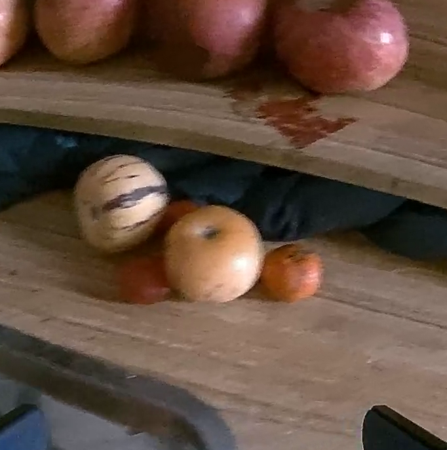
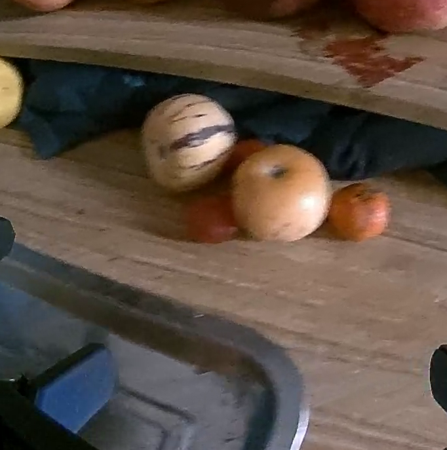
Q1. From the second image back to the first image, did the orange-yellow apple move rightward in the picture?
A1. no

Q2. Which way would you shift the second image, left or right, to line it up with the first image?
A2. left

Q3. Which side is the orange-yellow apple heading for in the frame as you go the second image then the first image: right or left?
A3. left

